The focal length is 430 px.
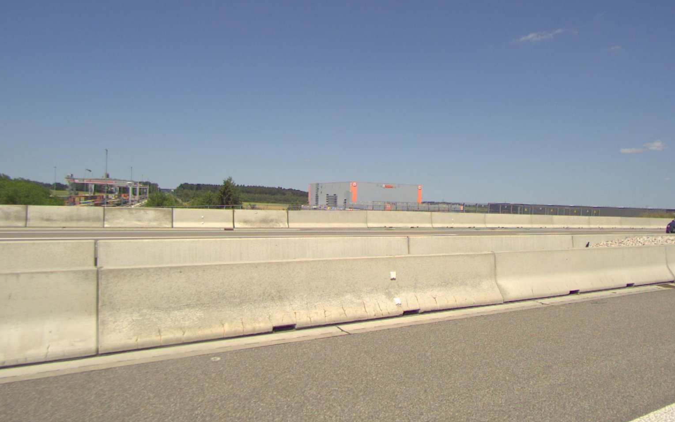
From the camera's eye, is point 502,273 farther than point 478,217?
No

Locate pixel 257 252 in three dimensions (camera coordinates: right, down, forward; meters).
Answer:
(-1.43, 0.70, 7.73)

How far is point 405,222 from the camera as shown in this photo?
32591 mm

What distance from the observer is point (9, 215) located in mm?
21531

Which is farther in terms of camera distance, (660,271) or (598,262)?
(660,271)

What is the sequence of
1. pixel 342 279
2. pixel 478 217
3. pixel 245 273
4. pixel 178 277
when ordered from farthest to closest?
pixel 478 217, pixel 342 279, pixel 245 273, pixel 178 277

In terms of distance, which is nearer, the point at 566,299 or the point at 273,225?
the point at 566,299

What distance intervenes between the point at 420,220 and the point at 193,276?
29625 millimetres

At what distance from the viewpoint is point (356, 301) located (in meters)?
5.93

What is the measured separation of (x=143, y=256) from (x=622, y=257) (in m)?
9.75

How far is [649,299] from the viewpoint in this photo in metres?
7.78

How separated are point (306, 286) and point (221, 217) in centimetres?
2143

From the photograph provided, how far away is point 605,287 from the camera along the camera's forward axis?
353 inches

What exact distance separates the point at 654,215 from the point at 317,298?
59891mm

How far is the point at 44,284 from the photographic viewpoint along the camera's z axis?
410cm

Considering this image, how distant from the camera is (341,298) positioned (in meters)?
5.80

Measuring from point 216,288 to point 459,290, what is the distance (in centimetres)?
387

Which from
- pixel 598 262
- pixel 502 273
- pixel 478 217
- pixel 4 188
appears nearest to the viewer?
pixel 502 273

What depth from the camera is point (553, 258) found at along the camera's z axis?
8406 millimetres

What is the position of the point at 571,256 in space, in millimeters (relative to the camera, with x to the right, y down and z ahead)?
(4617, 869, 8675)

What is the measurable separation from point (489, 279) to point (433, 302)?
4.76ft

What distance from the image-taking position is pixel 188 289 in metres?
4.83

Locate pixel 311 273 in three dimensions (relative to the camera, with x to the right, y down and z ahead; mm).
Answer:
(-340, 785, 5647)
